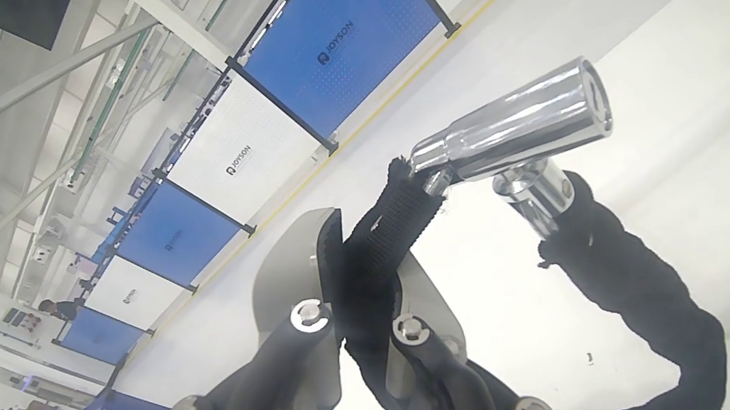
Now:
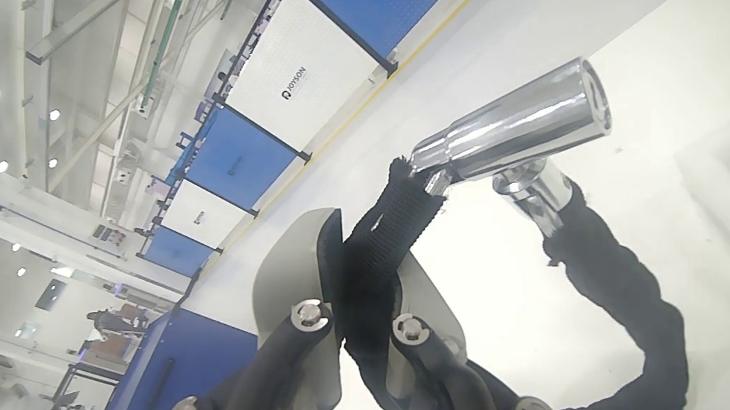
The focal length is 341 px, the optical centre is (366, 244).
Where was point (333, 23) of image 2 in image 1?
[276, 107]
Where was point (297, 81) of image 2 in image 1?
[242, 158]
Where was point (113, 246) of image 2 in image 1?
[25, 332]
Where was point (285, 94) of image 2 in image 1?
[229, 170]
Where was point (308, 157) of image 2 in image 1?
[252, 229]
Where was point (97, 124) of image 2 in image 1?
[19, 199]
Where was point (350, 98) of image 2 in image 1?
[293, 174]
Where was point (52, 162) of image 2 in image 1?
out of view
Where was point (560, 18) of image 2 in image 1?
[475, 107]
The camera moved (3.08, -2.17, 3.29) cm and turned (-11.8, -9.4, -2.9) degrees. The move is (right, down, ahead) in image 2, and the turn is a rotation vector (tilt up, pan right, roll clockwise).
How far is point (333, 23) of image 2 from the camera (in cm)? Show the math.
Match in image 1: (276, 107)
Lens distortion: small
Corrected for the turn = (276, 107) rotated by (11.8, 9.4, 2.9) degrees = (337, 19)
Shift in x = 337 - 333 = 4 px, too small to triangulate
Estimated depth ~ 283.8 cm
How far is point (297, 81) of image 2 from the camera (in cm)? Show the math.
Match in image 1: (242, 158)
Lens distortion: small
Corrected for the turn = (242, 158) rotated by (11.8, 9.4, 2.9) degrees = (302, 79)
Shift in x = 302 - 297 = 5 px, too small to triangulate
Estimated depth ~ 331.2 cm
